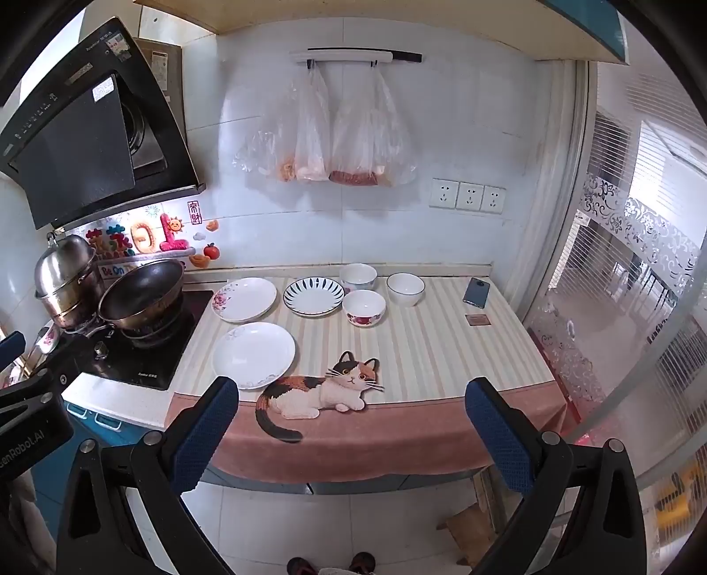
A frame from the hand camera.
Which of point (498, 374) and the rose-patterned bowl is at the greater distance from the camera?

rose-patterned bowl

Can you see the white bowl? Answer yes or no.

yes

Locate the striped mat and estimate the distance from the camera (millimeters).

(424, 344), 680 mm

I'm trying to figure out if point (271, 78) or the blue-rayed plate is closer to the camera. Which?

point (271, 78)

